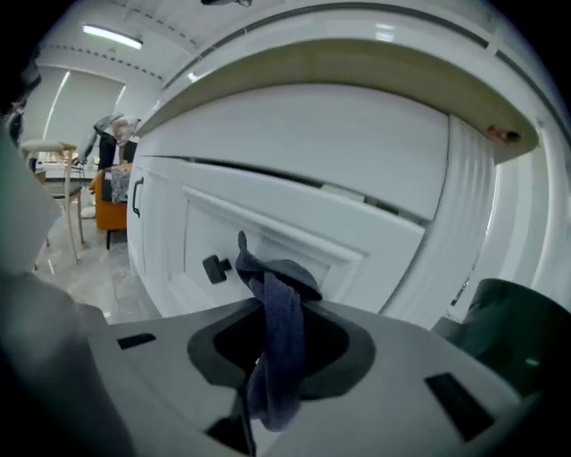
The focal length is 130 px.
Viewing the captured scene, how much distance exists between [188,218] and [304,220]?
0.158m

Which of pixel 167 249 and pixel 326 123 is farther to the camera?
pixel 167 249

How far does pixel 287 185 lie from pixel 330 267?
6.9cm

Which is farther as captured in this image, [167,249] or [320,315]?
[167,249]

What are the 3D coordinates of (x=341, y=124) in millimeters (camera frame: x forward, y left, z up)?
(80, -40, 78)

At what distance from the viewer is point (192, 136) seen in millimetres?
153

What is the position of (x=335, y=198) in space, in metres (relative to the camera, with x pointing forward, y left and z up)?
(0.087, -0.033, 0.022)

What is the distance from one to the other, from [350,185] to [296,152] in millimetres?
48

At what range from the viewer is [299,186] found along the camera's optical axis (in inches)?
3.83

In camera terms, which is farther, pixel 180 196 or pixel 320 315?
pixel 180 196

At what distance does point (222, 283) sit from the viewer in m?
0.139

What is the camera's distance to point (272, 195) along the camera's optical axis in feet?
0.348

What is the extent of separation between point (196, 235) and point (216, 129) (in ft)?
0.438

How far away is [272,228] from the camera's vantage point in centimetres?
10.7

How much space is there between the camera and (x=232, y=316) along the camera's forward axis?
0.070m

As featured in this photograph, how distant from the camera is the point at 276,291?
0.091 m

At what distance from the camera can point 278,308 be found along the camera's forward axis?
0.285 ft

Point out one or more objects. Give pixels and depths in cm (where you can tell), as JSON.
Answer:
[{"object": "small dark knob", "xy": [215, 267], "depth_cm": 12.9}, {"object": "dark green container", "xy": [522, 325]}, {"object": "cloth", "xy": [279, 357]}]
